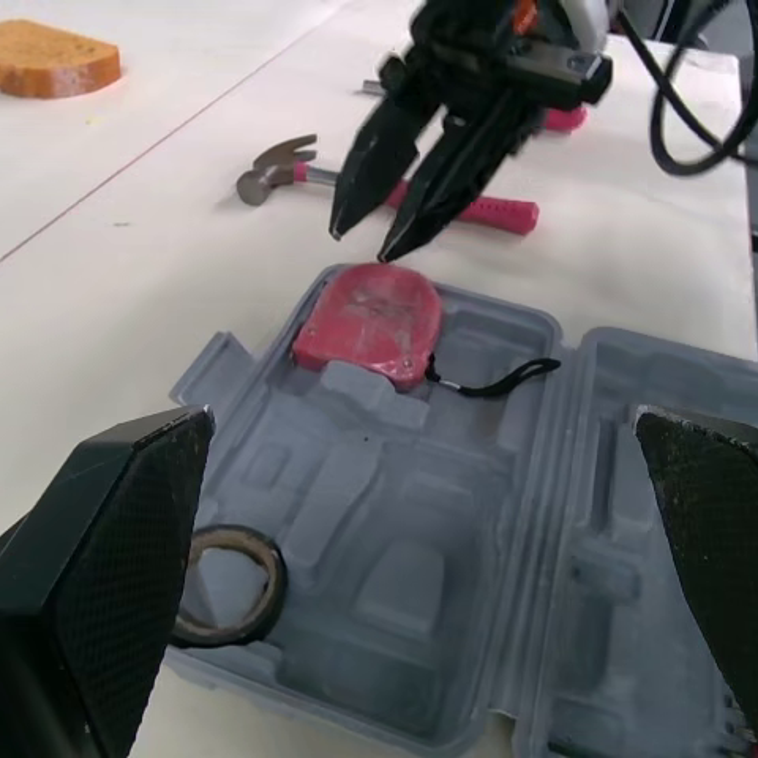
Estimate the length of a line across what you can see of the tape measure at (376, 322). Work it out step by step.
Physical size ≈ 5.9 cm
Edge pixels: (314, 308), (438, 336)
Apparent size = √((438 − 314)² + (336 − 308)²) = 127 px
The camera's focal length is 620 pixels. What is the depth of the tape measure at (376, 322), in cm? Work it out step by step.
Depth = focal length × physical size / apparent size = 620 × 5.9 / 127 = 28.8 cm
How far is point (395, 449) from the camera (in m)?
0.25
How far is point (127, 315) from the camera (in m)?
0.31
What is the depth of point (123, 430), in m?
0.08
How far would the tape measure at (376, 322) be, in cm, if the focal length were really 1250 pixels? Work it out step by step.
Depth = focal length × physical size / apparent size = 1250 × 5.9 / 127 = 58.1 cm
